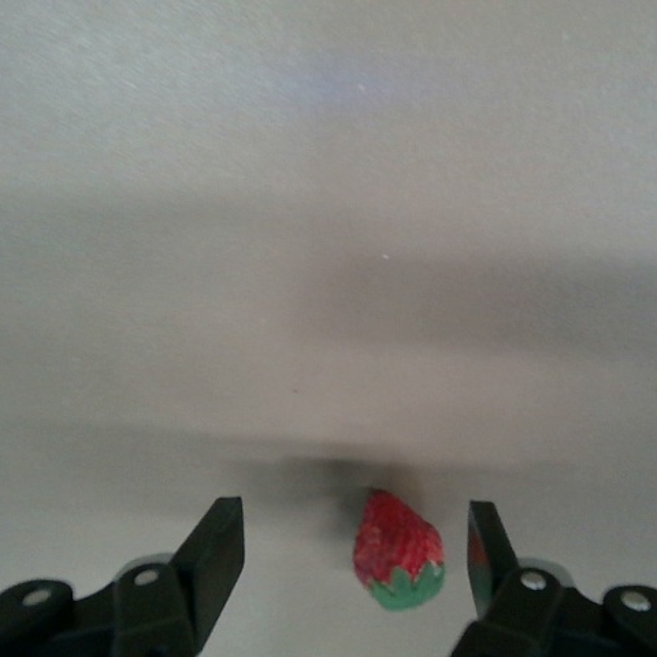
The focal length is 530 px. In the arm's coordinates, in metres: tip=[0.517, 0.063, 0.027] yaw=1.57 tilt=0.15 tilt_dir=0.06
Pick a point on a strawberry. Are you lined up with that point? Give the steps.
Strawberry: at (397, 550)
Going straight down, the gripper lands at: (362, 469)
Offset right in the picture ~ 0.013 m
Offset up in the picture ~ -0.015 m
Picture right, in the arm's axes = (cos(yaw), sin(yaw)) = (cos(1.57), sin(1.57)) = (0.001, 1.000)
Picture up, in the arm's axes = (-sin(yaw), cos(yaw)) = (-1.000, 0.001)
Move = offset right * picture right + offset up * picture up = 0.013 * (0.001, 1.000) + (-0.015) * (-1.000, 0.001) = (0.015, 0.013) m
Goal = tip + move = (0.517, 0.063) + (0.015, 0.013) = (0.532, 0.076) m
Length of the move = sqrt(0.015**2 + 0.013**2) = 0.01985 m
Lined up (within 0.02 m)? 0.01985 < 0.02, so yes
